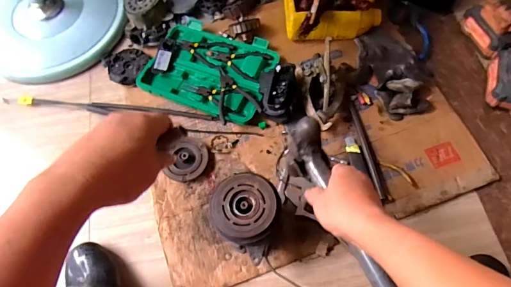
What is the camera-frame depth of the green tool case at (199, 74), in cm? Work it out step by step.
Edge pixels: (144, 66), (259, 111)
Real size across the view ~ 28.7 cm
Apparent size = sqrt((259 - 144)**2 + (111 - 66)**2) = 123 px
Focal length ~ 360 px
Distance = focal length * real size / apparent size = 360 * 28.7 / 123 = 84.0 cm
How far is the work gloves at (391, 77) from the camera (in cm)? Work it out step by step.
Edge pixels: (360, 35), (422, 113)
Real size across the view ~ 22.4 cm
Apparent size = sqrt((422 - 360)**2 + (113 - 35)**2) = 100 px
Distance = focal length * real size / apparent size = 360 * 22.4 / 100 = 80.6 cm
